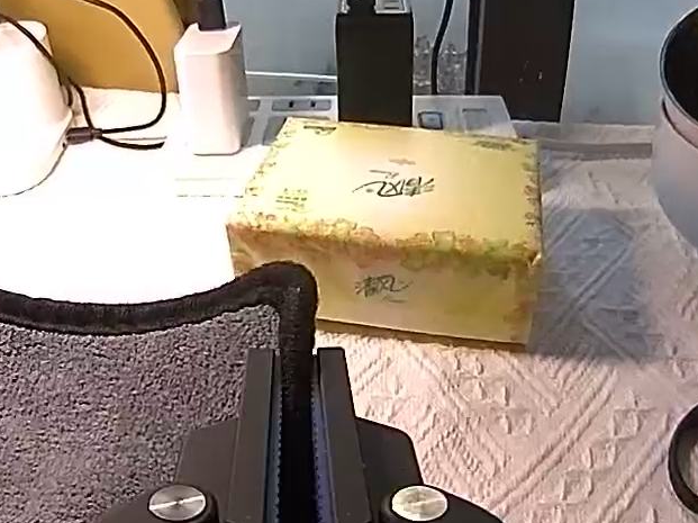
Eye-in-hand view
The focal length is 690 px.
true width of the yellow tissue pack at 415,227: 4.6 in
